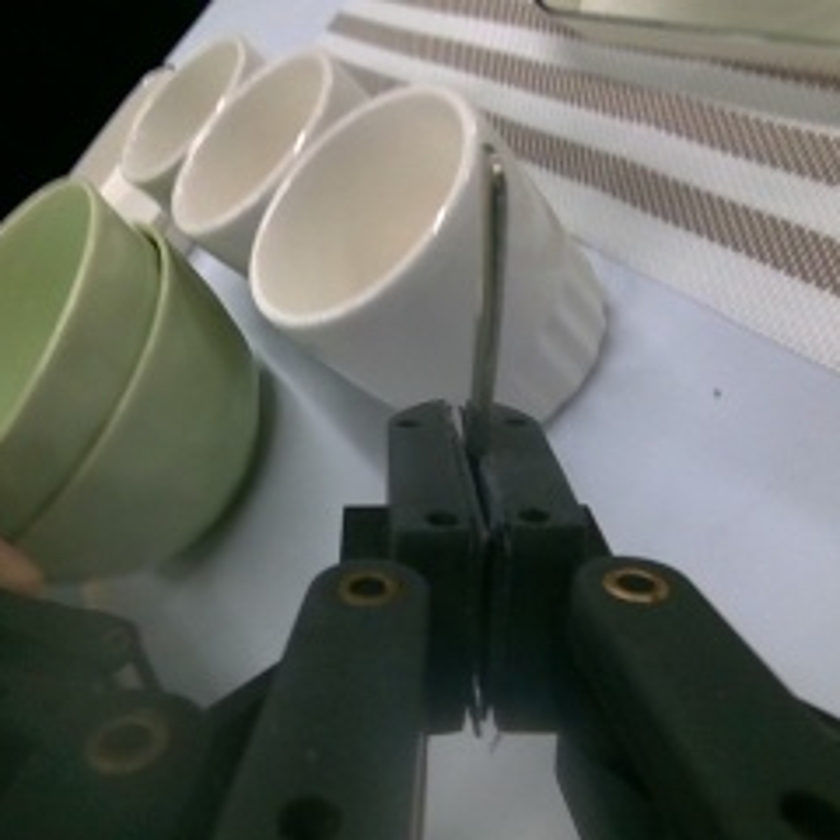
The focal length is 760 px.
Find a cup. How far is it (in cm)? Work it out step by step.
Location: (383, 232)
Opposite edges: (307, 151), (559, 403)
Size in the image = sqrt((559 - 307)^2 + (403 - 151)^2) = 356 px
Physical size ≈ 8.6 cm
Depth = focal length * physical size / size in the image = 760 * 8.6 / 356 = 18.4 cm
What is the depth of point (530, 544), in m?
0.083
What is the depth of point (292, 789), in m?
0.051
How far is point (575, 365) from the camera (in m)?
0.179
